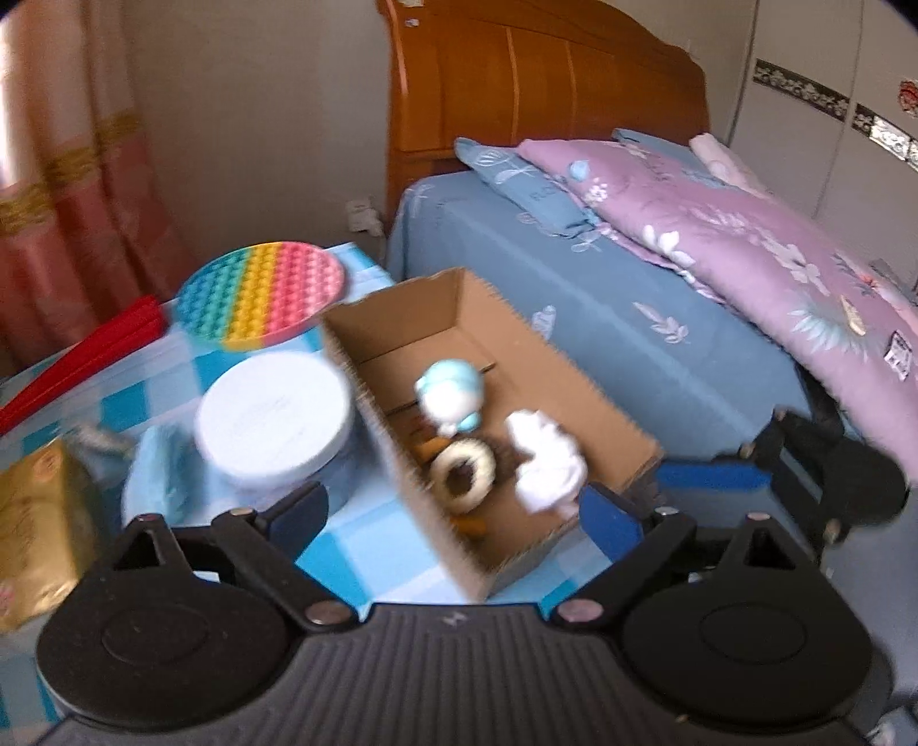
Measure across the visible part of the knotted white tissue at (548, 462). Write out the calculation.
Real size ≈ 4.1 cm
Opposite edges: (519, 467), (582, 458)
Size in the image = sqrt((582 - 519)^2 + (467 - 458)^2) = 64 px
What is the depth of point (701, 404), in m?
0.556
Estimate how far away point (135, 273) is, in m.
0.580
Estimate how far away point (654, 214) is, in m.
0.753
